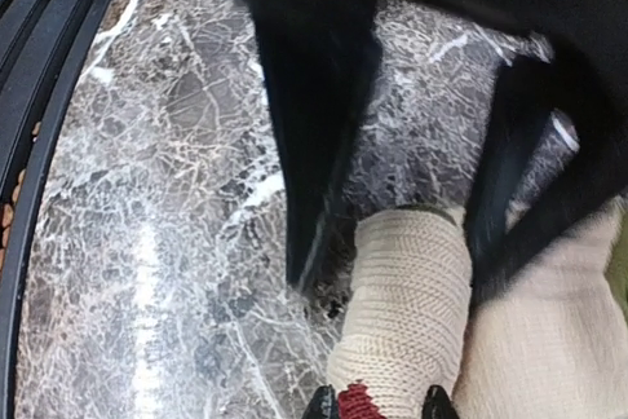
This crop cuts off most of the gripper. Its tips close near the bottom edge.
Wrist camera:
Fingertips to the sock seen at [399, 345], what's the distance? roughly 2.2 cm
